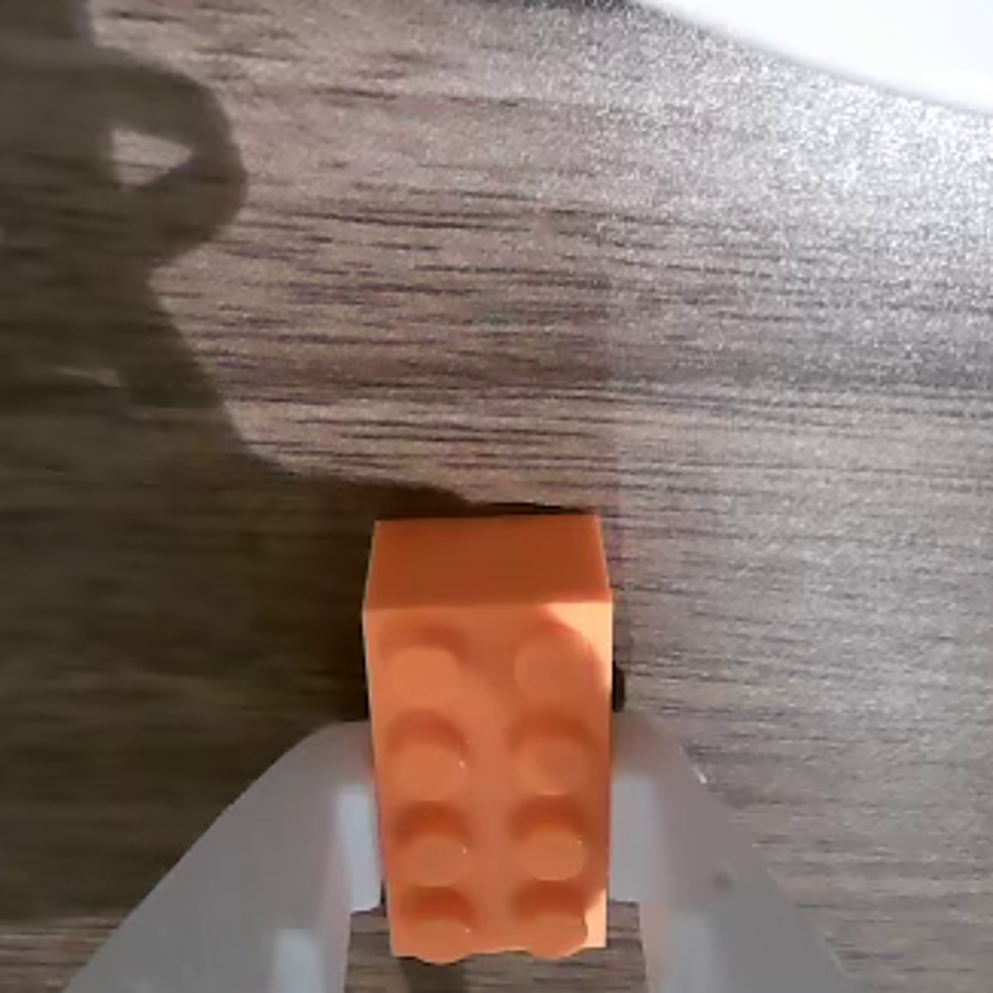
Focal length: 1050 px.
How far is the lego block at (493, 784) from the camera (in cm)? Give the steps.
Real size ~ 3.9 cm
Opposite edges: (483, 521), (500, 947)
Size in pixels = sqrt((500 - 483)**2 + (947 - 521)**2) = 426 px
Distance from the camera = focal length * real size / size in pixels = 1050 * 3.9 / 426 = 9.6 cm
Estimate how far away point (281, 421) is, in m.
0.095
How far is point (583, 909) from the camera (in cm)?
9.6
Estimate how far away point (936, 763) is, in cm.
11.1
